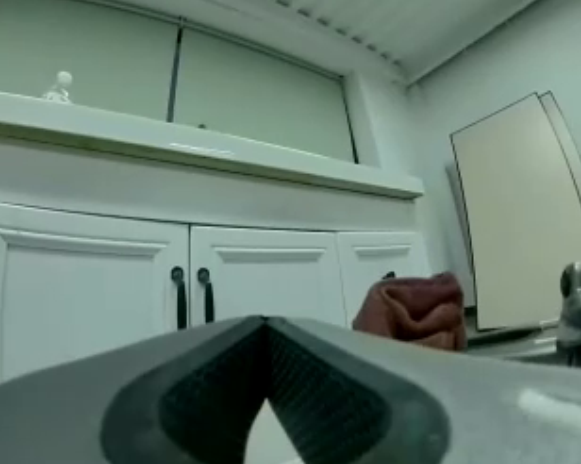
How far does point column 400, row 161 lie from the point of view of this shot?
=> 2.50m.
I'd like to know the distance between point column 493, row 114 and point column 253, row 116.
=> 2.07m.
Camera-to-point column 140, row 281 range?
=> 0.36m.
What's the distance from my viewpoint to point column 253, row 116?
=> 1.99m.
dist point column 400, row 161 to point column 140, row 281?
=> 2.57m.
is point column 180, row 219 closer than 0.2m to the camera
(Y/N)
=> N.
